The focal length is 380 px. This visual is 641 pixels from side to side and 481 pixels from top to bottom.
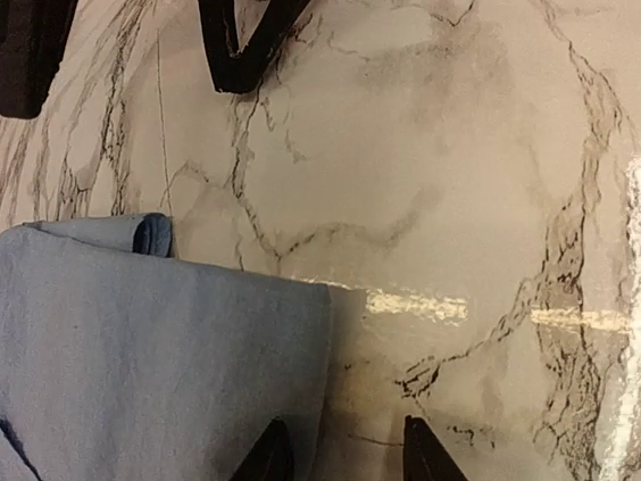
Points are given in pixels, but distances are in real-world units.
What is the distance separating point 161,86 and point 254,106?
0.07m

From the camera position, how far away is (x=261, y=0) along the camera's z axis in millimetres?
155

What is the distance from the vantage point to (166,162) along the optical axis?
16.0cm

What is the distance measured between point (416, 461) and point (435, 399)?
2.6 cm

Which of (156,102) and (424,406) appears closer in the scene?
(424,406)

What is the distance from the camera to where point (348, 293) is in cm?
11.3

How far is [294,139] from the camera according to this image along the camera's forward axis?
131 millimetres

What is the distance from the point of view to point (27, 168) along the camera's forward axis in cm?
24.6

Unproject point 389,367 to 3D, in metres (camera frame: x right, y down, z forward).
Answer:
(0.019, 0.036, 0.103)

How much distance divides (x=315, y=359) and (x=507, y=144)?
0.271 feet

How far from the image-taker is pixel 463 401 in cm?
9.2

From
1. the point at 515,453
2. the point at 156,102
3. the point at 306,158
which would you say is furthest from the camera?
the point at 156,102

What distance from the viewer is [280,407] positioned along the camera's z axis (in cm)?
10.3

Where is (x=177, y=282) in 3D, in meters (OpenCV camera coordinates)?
(-0.047, 0.014, 0.121)

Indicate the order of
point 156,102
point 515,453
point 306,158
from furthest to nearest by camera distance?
point 156,102
point 306,158
point 515,453

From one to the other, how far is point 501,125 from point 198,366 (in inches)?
4.64

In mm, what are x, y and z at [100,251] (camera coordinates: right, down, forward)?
(-92, 5, 143)

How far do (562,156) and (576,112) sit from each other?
0.02 m

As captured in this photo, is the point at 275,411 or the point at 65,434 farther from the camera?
the point at 65,434

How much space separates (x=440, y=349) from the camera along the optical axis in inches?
3.85

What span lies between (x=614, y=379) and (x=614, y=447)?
0.02 m

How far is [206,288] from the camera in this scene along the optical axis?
0.12 m
